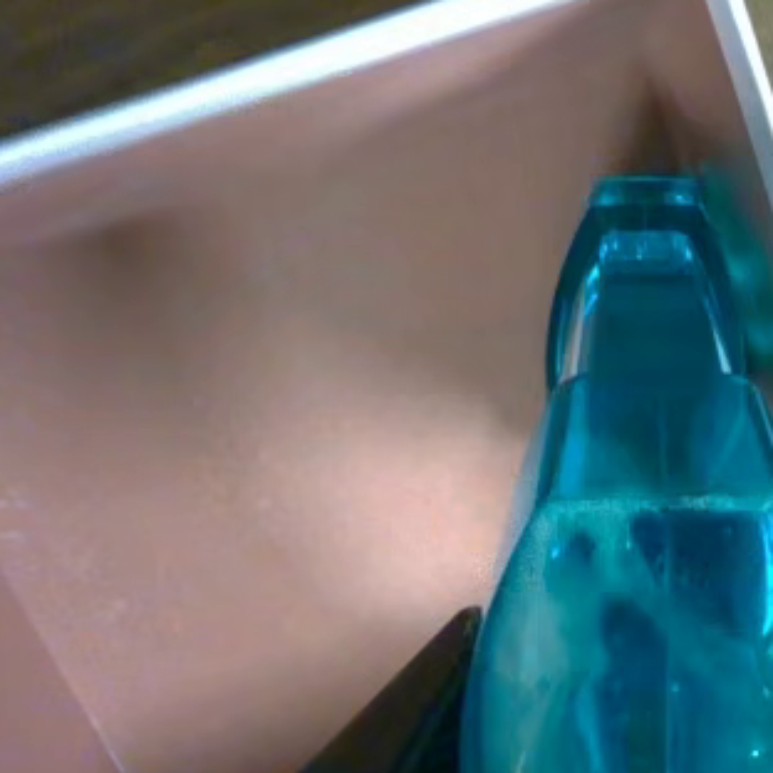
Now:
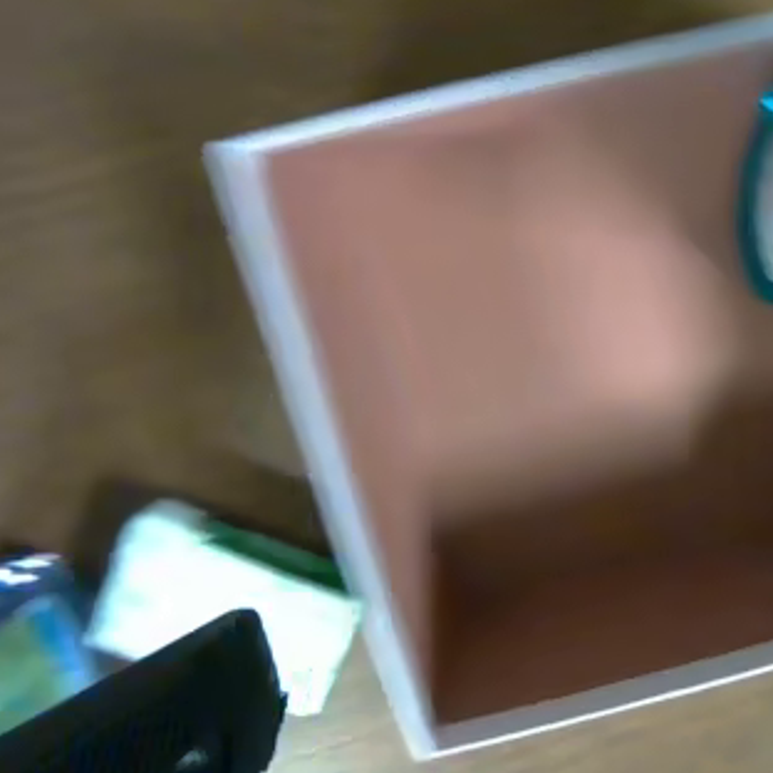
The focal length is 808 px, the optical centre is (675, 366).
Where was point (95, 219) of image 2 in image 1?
out of view
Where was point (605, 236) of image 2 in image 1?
[353, 362]
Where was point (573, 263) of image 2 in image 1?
[307, 409]
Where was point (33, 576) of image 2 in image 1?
out of view
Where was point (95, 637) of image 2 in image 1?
out of view
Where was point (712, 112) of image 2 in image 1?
[502, 146]
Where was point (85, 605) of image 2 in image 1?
out of view
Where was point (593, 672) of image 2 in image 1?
out of view
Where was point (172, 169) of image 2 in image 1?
out of view
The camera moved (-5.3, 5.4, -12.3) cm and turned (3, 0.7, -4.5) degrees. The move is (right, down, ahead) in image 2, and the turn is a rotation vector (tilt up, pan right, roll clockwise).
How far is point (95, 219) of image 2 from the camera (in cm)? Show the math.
Same point in image 1: out of view, so can't triangulate
Depth by eye ≈ 29.7 cm
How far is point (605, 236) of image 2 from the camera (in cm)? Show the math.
Same point in image 1: (353, 362)
Lens distortion: small
Corrected for the turn = (353, 362) rotated by (-3, -0.7, 4.5) degrees = (341, 379)
Parallax in x = 341 - 605 = -264 px
Pixels from centre = 341 - 675 = -334 px
Depth = (focal length * move right - pixels from centre * move ahead) / parallax = (808 * (-5.3) - (-334) * (-12.3)) / (-264) = (-4282.4 - 4108.2) / (-264) = -8390.6 / (-264) = 31.8 cm
